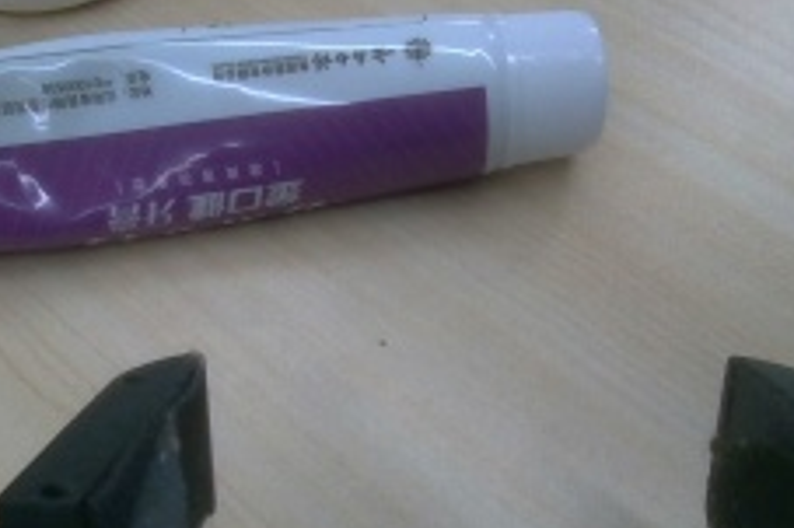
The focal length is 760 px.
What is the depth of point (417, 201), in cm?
16.1
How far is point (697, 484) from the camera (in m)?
0.13
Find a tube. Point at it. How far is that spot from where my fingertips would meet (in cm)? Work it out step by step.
Where the fingertips would meet: at (450, 393), depth ≈ 11.2 cm
Tube: at (99, 138), depth ≈ 14.0 cm
Forward = object depth - fingertip depth = 14.0 - 11.2 = 2.8 cm
Right of the fingertips ≈ -6.2 cm
Down from the fingertips ≈ -4.5 cm
Total distance = sqrt(forward^2 + right^2 + down^2) = sqrt(2.8^2 + (-6.2)^2 + (-4.5)^2) = 8.2 cm
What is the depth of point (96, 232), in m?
0.15
